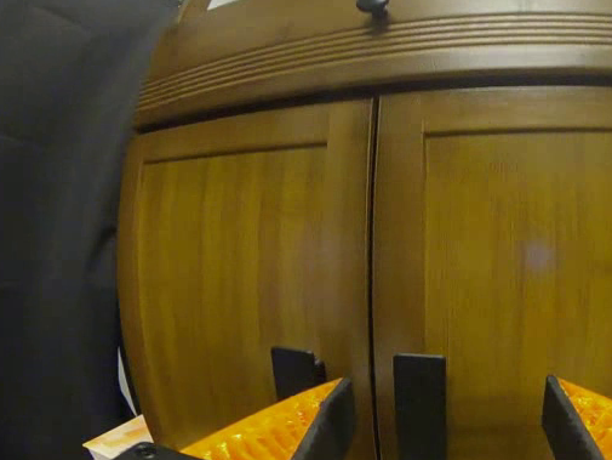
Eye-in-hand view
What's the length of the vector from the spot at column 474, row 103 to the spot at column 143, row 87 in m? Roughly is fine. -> 0.34 meters
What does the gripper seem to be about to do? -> Open a cabinet door
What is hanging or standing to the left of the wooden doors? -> Dark, black fabric
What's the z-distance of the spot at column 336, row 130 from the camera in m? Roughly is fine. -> 0.26 meters
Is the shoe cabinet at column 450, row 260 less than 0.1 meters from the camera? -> no
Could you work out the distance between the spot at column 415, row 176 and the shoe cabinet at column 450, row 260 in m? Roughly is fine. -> 0.06 meters
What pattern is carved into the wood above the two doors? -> Horizontal parallel grooves
